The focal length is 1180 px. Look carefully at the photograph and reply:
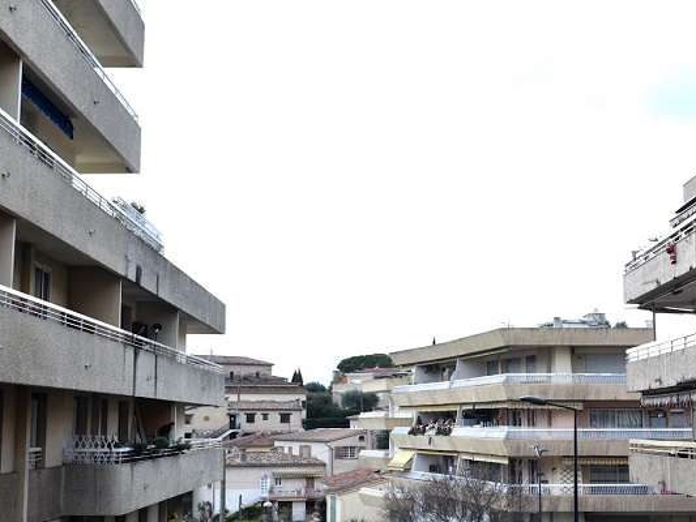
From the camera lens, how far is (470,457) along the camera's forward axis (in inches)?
2204

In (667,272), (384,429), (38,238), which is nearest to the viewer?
(38,238)

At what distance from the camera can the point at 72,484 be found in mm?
23948

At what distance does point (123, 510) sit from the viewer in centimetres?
2491

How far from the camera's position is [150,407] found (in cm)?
3577

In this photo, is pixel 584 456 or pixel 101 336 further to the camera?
pixel 584 456

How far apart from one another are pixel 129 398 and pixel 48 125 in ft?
35.5

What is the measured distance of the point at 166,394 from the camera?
1216 inches

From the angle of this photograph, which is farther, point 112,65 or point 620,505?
point 620,505

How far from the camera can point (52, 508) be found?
23122 mm

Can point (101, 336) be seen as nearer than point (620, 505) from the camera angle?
Yes

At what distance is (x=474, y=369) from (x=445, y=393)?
1.92 meters

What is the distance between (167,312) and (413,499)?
19.4 meters

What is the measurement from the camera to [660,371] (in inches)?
1052

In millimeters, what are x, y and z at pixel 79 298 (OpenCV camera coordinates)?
(-5967, 826, 26203)

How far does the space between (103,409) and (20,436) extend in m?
8.35

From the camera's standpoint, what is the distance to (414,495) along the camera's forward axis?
52.6 meters

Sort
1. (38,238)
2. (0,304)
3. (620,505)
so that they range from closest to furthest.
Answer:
(0,304)
(38,238)
(620,505)

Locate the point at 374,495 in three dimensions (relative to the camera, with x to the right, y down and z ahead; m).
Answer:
(1.40, 12.52, 62.89)

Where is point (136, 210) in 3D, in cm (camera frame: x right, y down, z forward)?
(-522, -124, 2912)

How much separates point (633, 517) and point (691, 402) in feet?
75.0

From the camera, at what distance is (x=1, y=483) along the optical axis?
2026 cm

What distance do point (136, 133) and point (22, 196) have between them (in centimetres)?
1020
